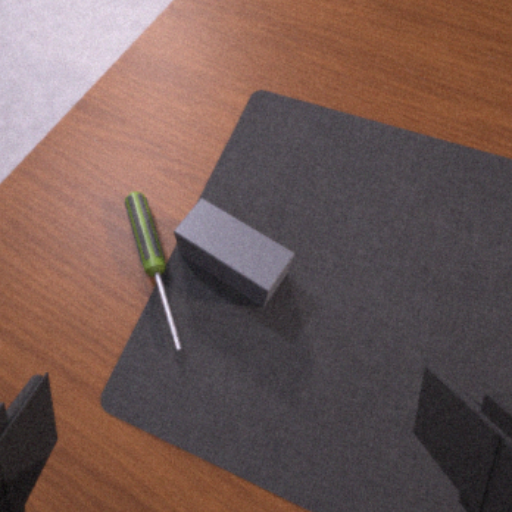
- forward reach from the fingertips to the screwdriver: 7.5 inches
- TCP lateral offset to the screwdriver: left by 1.9 inches
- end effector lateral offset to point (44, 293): left by 5.2 inches
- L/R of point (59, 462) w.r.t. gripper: left
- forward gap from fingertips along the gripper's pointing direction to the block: 6.3 inches
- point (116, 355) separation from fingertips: 7.4 inches
